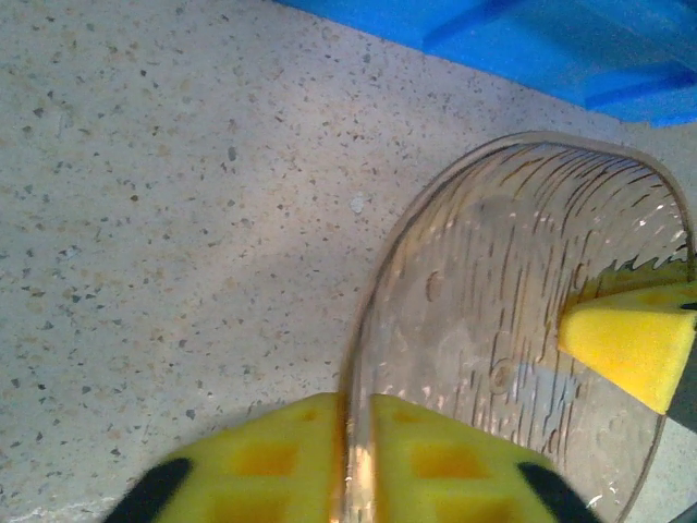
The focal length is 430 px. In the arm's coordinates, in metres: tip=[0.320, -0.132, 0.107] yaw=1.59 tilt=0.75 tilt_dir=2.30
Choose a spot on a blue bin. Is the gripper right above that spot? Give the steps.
Blue bin: pixel (618, 59)
Going straight down, the gripper lands at: (221, 342)
Offset right in the picture ≈ 0.179 m
Offset up in the picture ≈ 0.135 m
Picture right, in the arm's axes = (cos(yaw), sin(yaw)) = (cos(1.59), sin(1.59)) = (-0.019, 1.000)
Picture up, in the arm's axes = (-sin(yaw), cos(yaw)) = (-1.000, -0.019)
Move = offset right × picture right + offset up × picture up = 0.179 × (-0.019, 1.000) + 0.135 × (-1.000, -0.019) = (-0.138, 0.176) m
Goal = tip + move = (0.320, -0.132) + (-0.138, 0.176) = (0.182, 0.044) m
Length of the move = √((-0.138)² + 0.176²) = 0.224 m
Lined up (within 0.02 m)? 0.224 ≥ 0.02, so no
